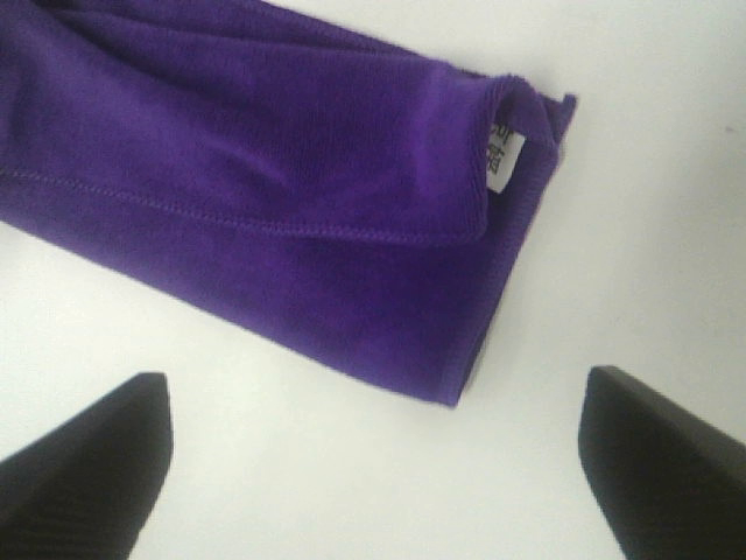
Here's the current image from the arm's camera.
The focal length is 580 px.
Operator: Starting from the current fingertip position, how should the arm move in the gripper frame to reach the small white label located at (504, 158)? Measure in centimetres.
Robot: Right: 5.1 cm / up: 3.0 cm / forward: 11.4 cm.
